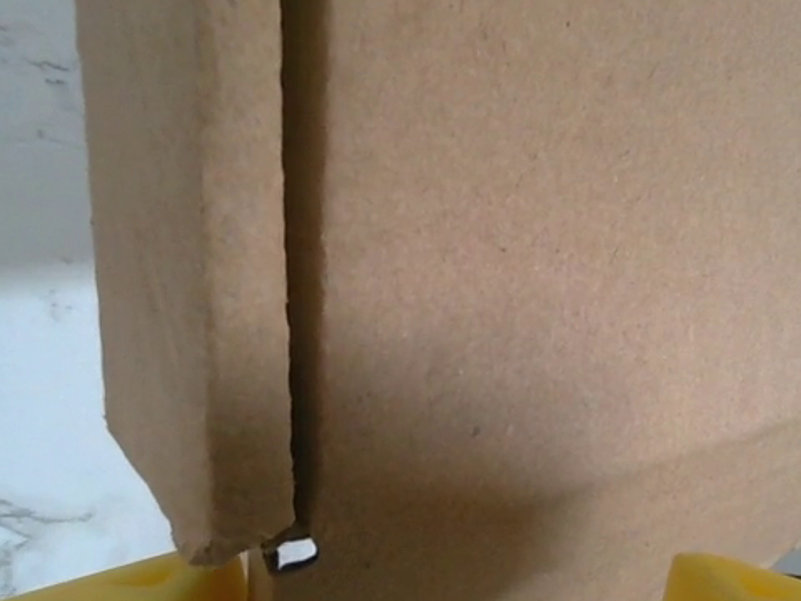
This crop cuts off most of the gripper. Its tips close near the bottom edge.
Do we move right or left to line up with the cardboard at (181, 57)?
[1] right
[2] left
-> 2
